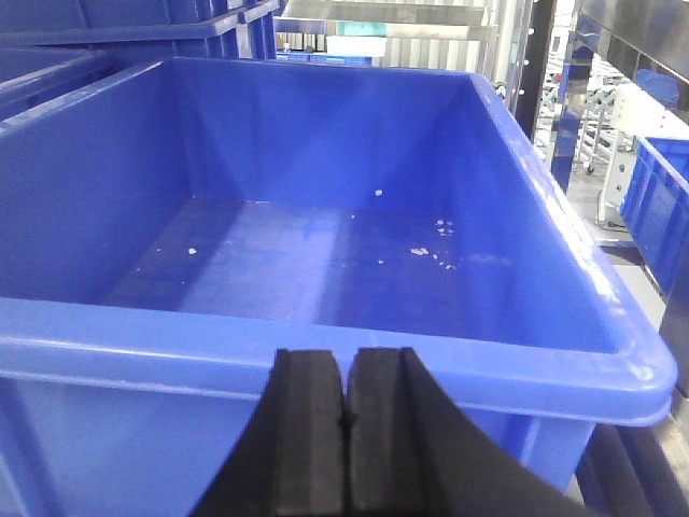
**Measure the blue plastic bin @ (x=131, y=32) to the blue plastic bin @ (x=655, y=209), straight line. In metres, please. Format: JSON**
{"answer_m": 0.842}

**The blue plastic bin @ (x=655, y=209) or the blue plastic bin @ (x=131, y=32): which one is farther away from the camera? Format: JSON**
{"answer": "blue plastic bin @ (x=655, y=209)"}

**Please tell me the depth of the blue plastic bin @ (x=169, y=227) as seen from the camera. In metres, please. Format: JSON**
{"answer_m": 0.579}

